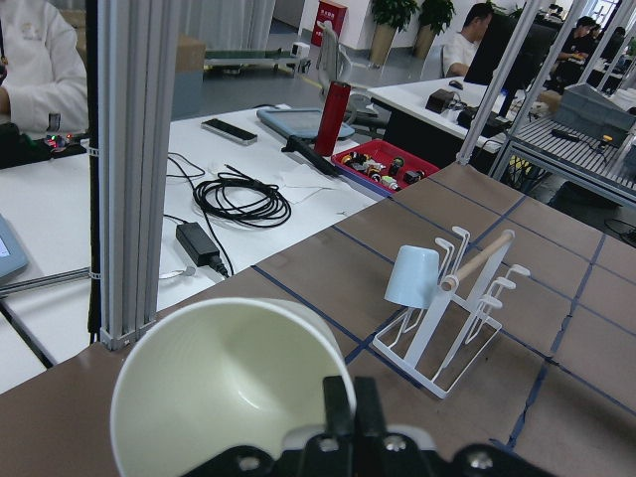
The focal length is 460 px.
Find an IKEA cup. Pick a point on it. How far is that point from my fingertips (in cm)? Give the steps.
Where the fingertips would meet: pixel (356, 405), depth ~ 16.0 cm
IKEA cup: pixel (229, 372), depth ~ 21.1 cm
Ahead = object depth - fingertip depth = 21.1 - 16.0 = 5.1 cm
Right of the fingertips ~ -5.4 cm
Down from the fingertips ~ 0.3 cm
Straight-line distance = sqrt(ahead**2 + right**2 + down**2) = sqrt(5.1**2 + (-5.4)**2 + 0.3**2) = 7.4 cm
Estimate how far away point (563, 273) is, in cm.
104.9
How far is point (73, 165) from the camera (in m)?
1.05
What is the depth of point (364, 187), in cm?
130.7
